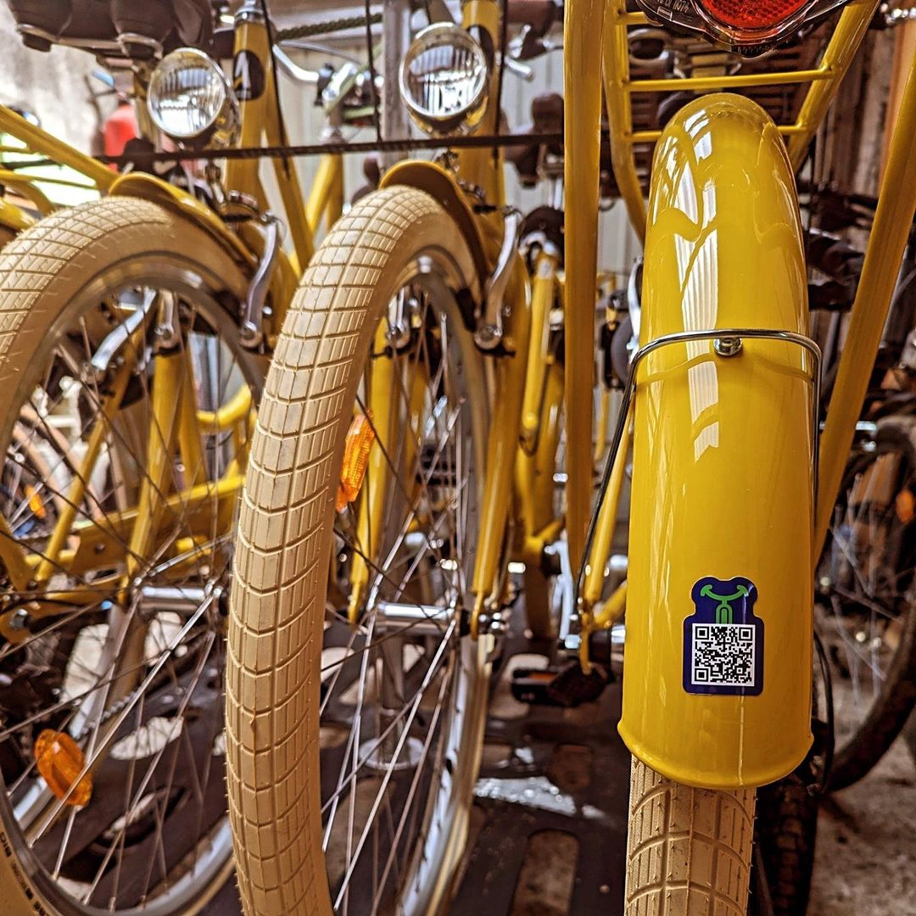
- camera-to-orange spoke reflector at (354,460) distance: 72.7 centimeters.
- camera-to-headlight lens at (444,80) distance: 87.8 centimeters.
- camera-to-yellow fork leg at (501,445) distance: 92.7 centimeters.
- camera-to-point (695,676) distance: 54.4 centimeters.
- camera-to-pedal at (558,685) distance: 94.8 centimeters.
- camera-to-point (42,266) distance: 68.9 centimeters.
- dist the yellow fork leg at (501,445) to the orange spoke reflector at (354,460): 22.5 centimeters.
